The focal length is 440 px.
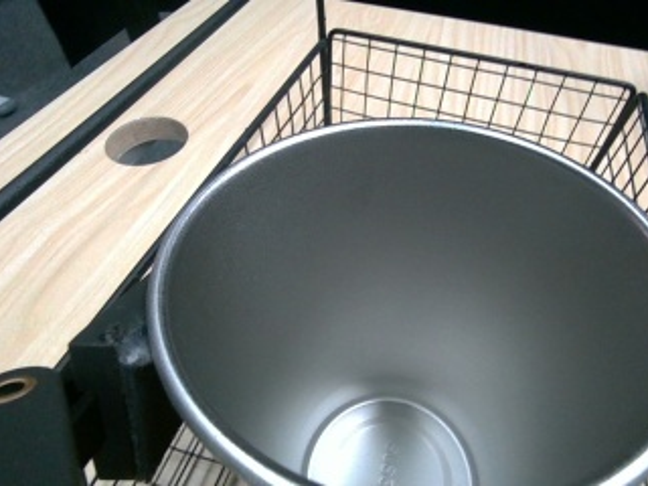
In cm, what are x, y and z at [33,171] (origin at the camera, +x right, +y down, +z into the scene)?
(-5.6, -1.4, 9.0)

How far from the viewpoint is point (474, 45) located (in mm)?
362

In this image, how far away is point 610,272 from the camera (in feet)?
0.242

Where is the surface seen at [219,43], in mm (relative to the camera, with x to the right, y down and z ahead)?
(-85, -164, 368)

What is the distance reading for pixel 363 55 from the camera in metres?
0.353

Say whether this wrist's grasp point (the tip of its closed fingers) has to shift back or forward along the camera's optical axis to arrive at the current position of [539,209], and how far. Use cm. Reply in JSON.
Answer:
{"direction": "back", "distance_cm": 2.8}

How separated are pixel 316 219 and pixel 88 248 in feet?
0.593

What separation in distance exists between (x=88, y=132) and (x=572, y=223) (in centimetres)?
10.2

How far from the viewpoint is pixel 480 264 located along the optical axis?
96 mm

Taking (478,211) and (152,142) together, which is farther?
(152,142)

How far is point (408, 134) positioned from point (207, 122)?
0.776ft

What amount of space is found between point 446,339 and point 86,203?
8.76 inches

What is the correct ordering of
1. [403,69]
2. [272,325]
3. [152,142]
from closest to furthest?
1. [272,325]
2. [152,142]
3. [403,69]

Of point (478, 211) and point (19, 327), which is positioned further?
point (19, 327)

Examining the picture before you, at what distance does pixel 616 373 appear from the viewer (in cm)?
6.9

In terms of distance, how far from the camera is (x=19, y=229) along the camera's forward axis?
243 mm

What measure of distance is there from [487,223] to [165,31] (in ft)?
1.243

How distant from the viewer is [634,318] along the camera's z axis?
0.068 meters

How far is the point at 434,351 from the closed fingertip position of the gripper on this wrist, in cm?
2.3

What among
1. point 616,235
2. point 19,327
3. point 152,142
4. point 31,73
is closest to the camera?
point 616,235

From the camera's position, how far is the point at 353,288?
0.106 metres

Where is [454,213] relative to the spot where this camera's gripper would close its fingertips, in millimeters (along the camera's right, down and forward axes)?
(9, -14, -18)

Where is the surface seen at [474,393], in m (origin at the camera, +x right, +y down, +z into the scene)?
(0.037, 0.037, 0.105)

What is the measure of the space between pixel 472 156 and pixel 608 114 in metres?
0.284

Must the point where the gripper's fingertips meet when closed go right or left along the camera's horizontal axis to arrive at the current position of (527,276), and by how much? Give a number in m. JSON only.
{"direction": "right", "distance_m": 0.024}

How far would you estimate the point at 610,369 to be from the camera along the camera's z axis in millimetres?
71
